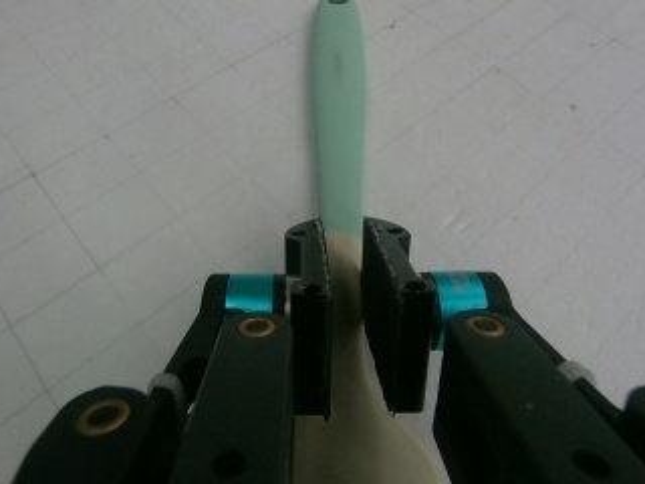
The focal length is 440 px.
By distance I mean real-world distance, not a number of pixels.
Q: I'm wondering how far point [573, 63] is from point [414, 295]. A rough figure will do.
A: approx. 132 millimeters
Q: I'm wondering how far point [426, 297] is from point [113, 174]. A rough figure will do.
A: approx. 101 millimeters
Q: I'm wondering how far point [434, 247] is from point [156, 202]. A rough figure will do.
A: approx. 80 millimeters
